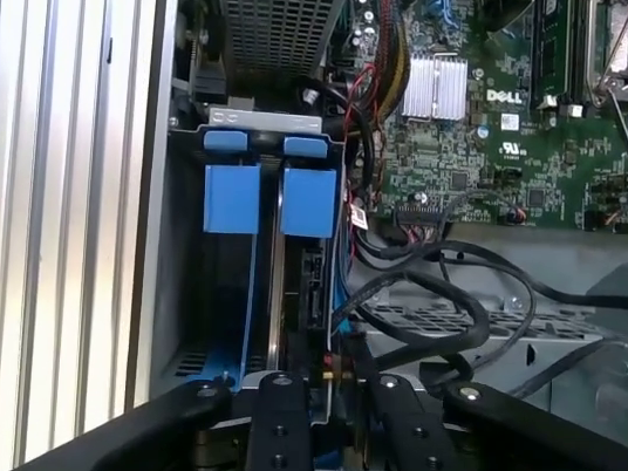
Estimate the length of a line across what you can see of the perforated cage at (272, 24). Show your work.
Physical span: about 4.9 cm
Endpoints: (227, 20), (332, 30)
Span in pixels = sqrt((332 - 227)^2 + (30 - 20)^2) = 105 px
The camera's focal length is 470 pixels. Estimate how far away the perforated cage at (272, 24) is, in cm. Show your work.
Distance from the camera = focal length * physical span / span in pixels = 470 * 4.9 / 105 = 21.9 cm
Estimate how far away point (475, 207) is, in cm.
32.7
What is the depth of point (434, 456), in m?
0.081
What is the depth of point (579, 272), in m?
0.343
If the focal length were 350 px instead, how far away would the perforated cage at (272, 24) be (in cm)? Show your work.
Distance from the camera = focal length * physical span / span in pixels = 350 * 4.9 / 105 = 16.3 cm
